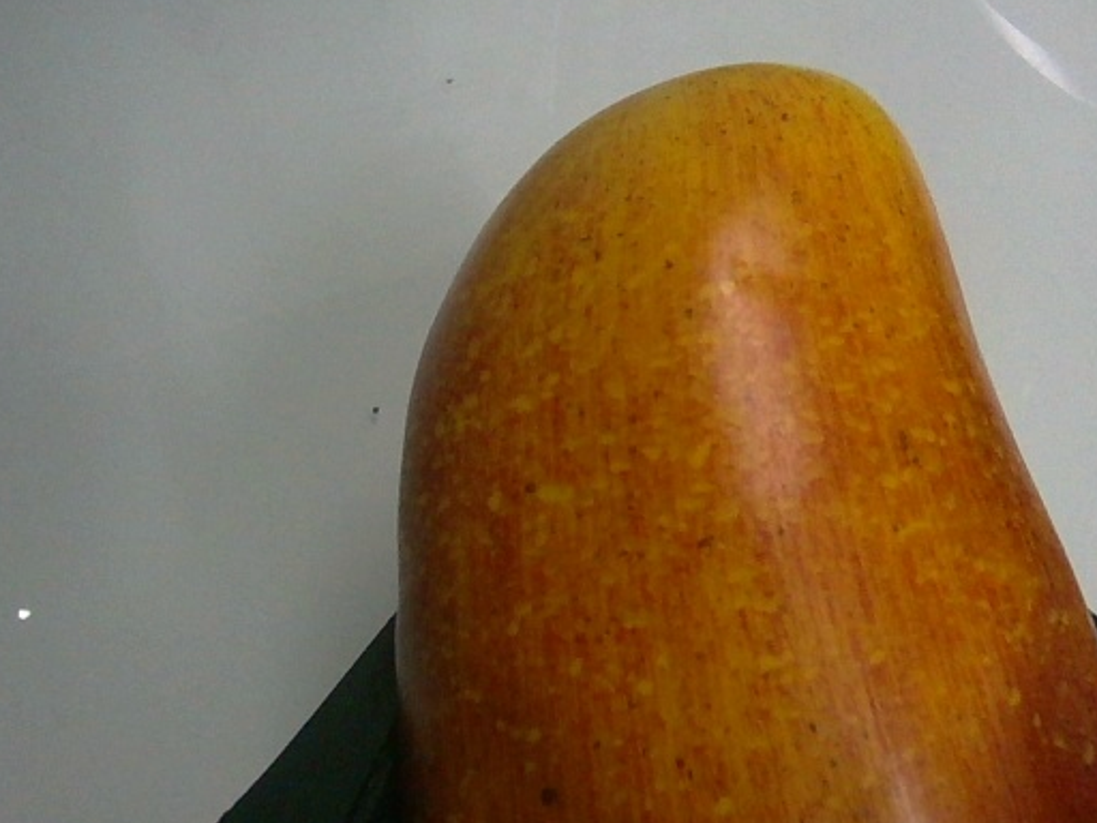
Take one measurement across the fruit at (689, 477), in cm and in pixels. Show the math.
Real size: about 5.1 cm
Endpoints: (401, 477), (1027, 477)
Size in the image = 1027 - 401 = 626 px
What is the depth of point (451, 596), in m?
0.062
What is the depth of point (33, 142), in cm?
16.2
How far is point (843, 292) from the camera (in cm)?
6.6
